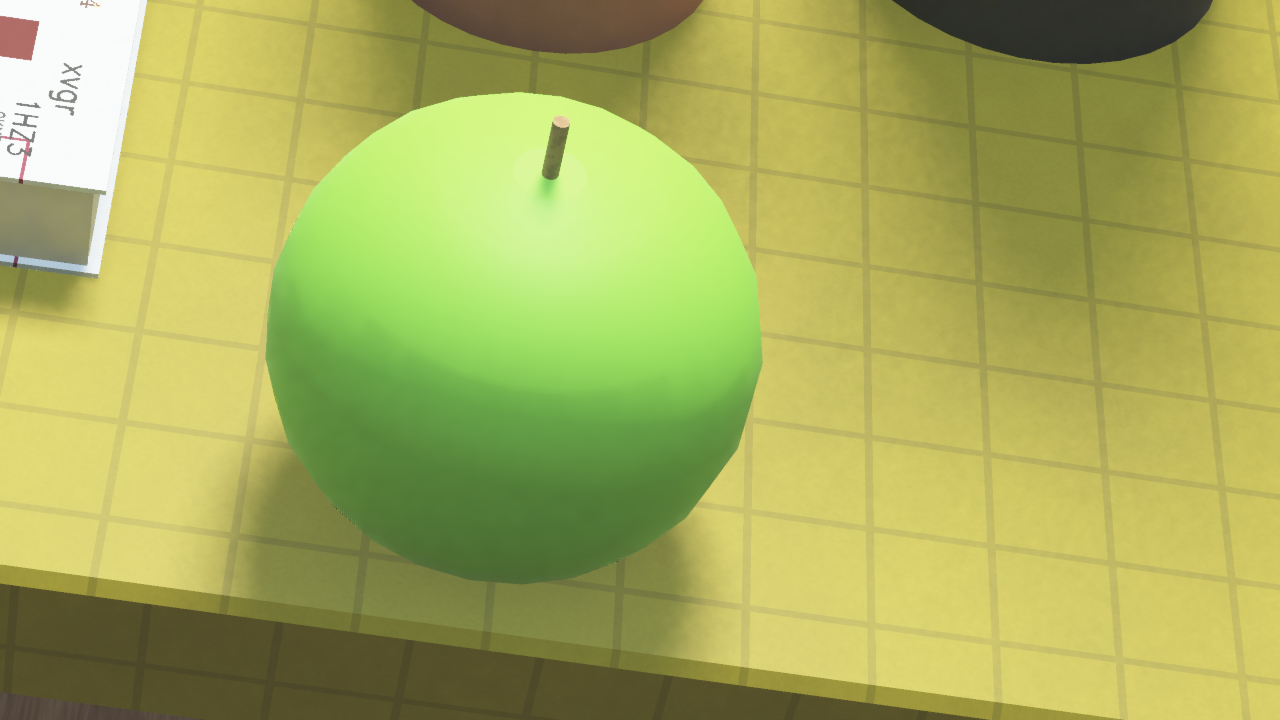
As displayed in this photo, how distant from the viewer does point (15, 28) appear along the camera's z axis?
0.569m

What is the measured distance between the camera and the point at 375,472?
497mm

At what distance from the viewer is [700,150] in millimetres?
607

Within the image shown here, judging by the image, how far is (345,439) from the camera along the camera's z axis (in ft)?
1.632

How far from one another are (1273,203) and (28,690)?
0.237 metres

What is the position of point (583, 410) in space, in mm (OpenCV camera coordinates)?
(-8, 7, 489)

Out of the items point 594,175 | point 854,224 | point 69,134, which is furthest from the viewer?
point 854,224

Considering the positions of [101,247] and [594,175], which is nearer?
[594,175]

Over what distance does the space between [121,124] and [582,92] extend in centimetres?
8.1

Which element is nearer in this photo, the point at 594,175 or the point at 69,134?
the point at 594,175

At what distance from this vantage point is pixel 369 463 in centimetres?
49.7

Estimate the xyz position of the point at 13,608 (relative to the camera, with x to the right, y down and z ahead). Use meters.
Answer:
(-0.093, 0.037, 0.523)

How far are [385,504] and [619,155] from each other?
6.0 cm

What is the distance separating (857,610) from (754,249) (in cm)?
7.8

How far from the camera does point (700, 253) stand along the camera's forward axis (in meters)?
0.501

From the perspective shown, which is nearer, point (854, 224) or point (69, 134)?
point (69, 134)

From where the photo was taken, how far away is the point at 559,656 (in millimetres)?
528

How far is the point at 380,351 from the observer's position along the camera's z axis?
1.608 ft

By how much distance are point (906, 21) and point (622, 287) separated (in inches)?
6.56

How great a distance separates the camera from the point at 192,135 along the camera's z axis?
588 mm

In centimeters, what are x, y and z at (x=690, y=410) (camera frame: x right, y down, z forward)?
(0.7, 0.7, 49.8)

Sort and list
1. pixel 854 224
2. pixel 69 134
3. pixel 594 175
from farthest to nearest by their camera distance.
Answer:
pixel 854 224
pixel 69 134
pixel 594 175

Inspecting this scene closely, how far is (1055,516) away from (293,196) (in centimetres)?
13.6
